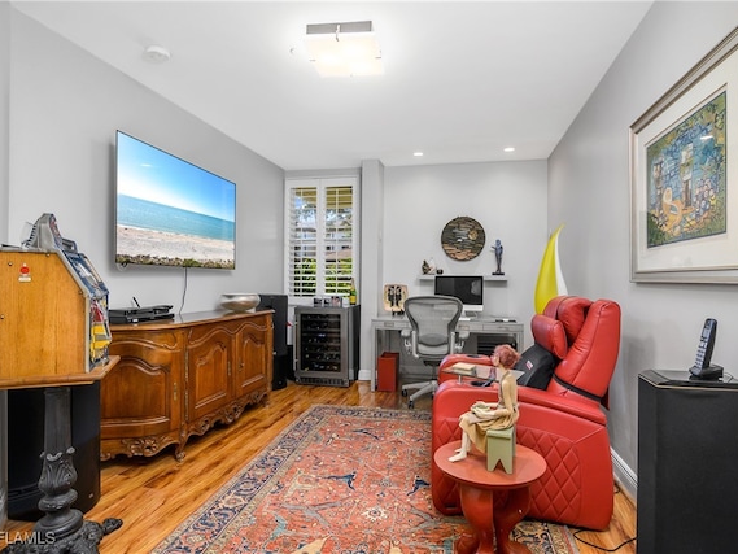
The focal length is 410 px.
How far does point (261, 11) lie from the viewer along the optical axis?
207cm

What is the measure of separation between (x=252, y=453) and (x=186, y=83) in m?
2.59

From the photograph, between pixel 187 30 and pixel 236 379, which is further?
pixel 236 379

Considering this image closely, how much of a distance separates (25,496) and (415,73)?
10.4 ft

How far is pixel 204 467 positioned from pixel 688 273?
9.08 ft

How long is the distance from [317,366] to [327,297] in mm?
796

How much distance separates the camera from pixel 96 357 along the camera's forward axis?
1726 millimetres

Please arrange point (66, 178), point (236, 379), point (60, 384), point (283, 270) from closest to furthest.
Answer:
point (60, 384), point (66, 178), point (236, 379), point (283, 270)

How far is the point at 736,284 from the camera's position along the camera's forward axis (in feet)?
4.41

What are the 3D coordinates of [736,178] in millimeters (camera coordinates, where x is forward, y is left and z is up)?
(1341, -1251, 336)

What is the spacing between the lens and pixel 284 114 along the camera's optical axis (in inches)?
133

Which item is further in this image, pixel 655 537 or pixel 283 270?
pixel 283 270

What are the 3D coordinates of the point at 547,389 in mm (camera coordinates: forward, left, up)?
(2167, -973, -611)

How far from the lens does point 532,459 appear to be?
63.9 inches

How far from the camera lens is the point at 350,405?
377 cm

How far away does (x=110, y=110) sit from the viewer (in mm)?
2701

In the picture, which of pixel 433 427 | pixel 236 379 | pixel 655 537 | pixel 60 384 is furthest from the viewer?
pixel 236 379

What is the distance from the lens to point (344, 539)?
181cm

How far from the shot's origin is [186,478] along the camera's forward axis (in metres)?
2.40

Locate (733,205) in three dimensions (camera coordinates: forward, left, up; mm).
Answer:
(1355, -1256, 246)

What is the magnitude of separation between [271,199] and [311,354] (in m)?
1.89

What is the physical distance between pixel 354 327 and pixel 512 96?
9.30 feet

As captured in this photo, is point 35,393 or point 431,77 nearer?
point 35,393
